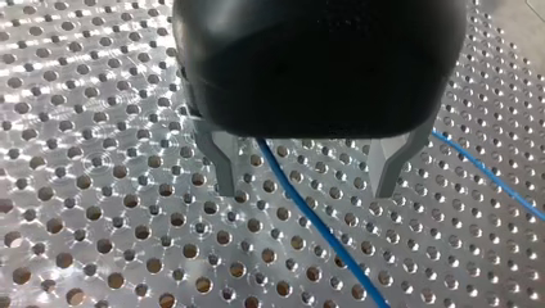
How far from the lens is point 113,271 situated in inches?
8.13

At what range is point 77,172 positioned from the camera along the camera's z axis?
0.226 metres

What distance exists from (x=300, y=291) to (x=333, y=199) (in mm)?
64

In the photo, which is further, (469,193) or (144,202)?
(469,193)

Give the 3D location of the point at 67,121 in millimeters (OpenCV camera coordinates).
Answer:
(-128, -27, 239)

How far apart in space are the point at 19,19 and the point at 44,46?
1.16 inches

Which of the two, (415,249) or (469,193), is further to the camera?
(469,193)

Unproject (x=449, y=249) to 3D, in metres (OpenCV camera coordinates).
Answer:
(0.113, 0.055, 0.256)

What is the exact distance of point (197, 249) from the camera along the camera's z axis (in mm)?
221

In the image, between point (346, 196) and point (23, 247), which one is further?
point (346, 196)

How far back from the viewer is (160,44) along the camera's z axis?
282 mm

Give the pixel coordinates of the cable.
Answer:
(321, 225)

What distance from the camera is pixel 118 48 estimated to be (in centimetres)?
27.3

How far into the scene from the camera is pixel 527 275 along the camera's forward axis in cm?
26.5

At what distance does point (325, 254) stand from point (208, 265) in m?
0.070

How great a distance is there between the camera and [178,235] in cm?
22.2

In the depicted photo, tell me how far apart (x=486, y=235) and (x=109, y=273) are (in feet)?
0.784

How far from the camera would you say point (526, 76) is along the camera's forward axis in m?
0.358
